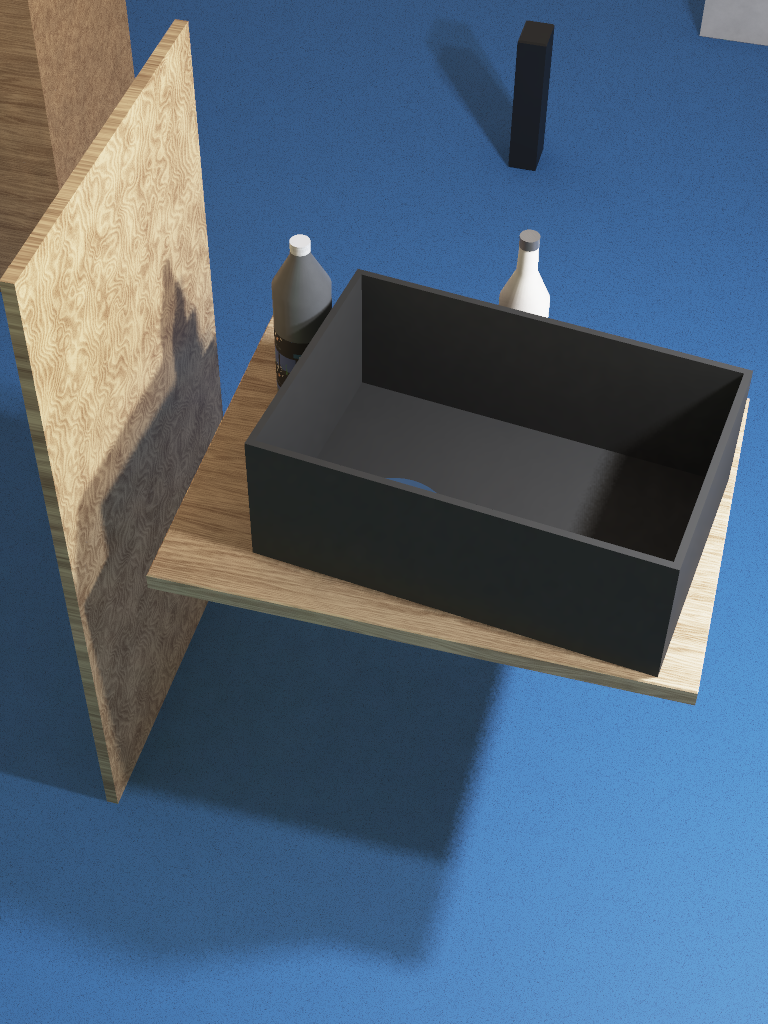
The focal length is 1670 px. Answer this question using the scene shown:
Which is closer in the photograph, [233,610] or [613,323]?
[233,610]

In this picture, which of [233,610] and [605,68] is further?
[605,68]

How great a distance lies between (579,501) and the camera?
2.47 metres

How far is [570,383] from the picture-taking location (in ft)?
8.12

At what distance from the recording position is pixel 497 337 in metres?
2.46

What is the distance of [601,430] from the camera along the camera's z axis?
2.52 metres

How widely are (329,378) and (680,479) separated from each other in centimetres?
54.6

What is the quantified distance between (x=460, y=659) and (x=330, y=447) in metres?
0.66

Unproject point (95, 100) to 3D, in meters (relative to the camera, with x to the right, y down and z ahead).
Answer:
(-0.618, -0.882, 3.577)

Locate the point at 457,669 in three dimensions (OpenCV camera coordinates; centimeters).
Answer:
(13.3, 28.6, 303.1)

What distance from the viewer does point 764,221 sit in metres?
3.94

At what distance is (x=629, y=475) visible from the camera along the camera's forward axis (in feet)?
8.21

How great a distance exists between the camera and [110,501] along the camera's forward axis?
8.180 feet

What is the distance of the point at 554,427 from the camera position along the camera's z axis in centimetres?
254.9

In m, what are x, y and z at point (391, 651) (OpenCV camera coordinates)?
(0.014, 0.256, 3.058)

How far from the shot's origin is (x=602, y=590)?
216.9cm

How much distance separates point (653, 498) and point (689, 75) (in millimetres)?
2240

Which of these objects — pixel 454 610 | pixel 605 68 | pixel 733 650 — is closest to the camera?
pixel 454 610

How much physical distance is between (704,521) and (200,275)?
0.94 m

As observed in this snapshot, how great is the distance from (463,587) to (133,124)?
77.7cm

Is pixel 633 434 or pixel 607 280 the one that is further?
pixel 607 280

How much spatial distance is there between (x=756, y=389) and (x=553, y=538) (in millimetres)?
1551

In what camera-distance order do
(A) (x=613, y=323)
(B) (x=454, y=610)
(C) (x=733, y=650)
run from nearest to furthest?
(B) (x=454, y=610), (C) (x=733, y=650), (A) (x=613, y=323)
